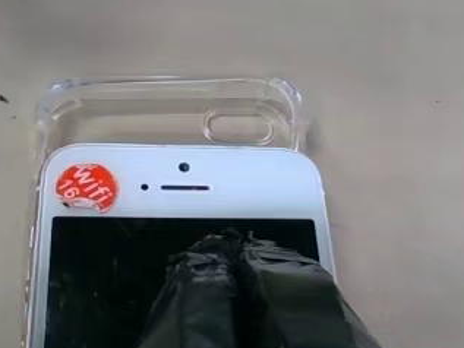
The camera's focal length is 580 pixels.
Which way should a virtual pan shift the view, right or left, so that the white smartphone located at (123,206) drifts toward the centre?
left

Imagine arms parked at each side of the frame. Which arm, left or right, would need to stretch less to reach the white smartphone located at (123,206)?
left

